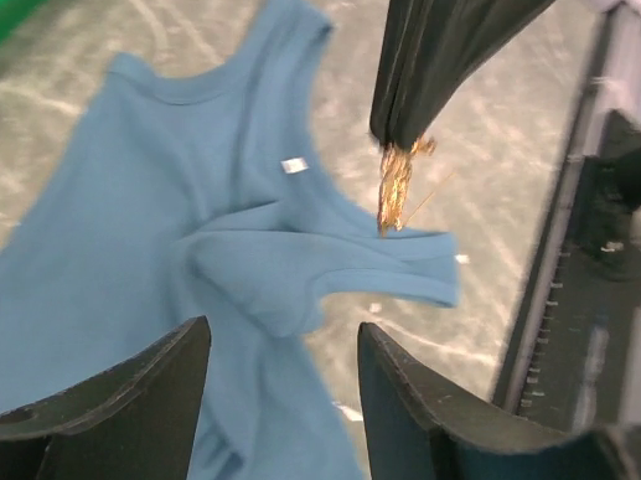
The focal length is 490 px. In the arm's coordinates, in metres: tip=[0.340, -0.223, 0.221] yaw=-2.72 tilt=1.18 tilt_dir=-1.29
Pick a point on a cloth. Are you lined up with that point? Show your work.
Cloth: pixel (174, 215)
Going straight down, the gripper lands at: (193, 373)
Error right in the picture ≈ -0.023 m
Error up in the picture ≈ 0.111 m
Picture right, in the arm's axes = (cos(yaw), sin(yaw)) = (cos(-2.72), sin(-2.72)) = (-0.912, -0.409)
Picture up, in the arm's axes = (-sin(yaw), cos(yaw)) = (0.409, -0.912)
Move = error right · picture right + error up · picture up = -0.023 · (-0.912, -0.409) + 0.111 · (0.409, -0.912) = (0.066, -0.092) m
Target = tip + move = (0.340, -0.223) + (0.066, -0.092) = (0.406, -0.315) m
Length of the move = √(0.066² + (-0.092)²) = 0.113 m
Lined up (within 0.02 m)? 0.113 ≥ 0.02, so no
